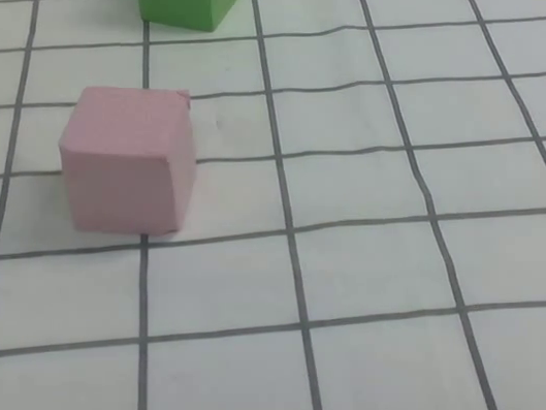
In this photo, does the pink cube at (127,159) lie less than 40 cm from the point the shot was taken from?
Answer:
Yes.
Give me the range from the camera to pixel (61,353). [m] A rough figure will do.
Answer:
Looks like 0.27 m.
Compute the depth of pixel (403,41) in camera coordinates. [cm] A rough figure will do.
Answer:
38 cm from the camera.
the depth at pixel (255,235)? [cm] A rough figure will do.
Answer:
About 30 cm.
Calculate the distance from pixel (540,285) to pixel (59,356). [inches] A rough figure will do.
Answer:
About 6 in, straight-line.
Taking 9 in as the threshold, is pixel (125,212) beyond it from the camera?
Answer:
Yes.
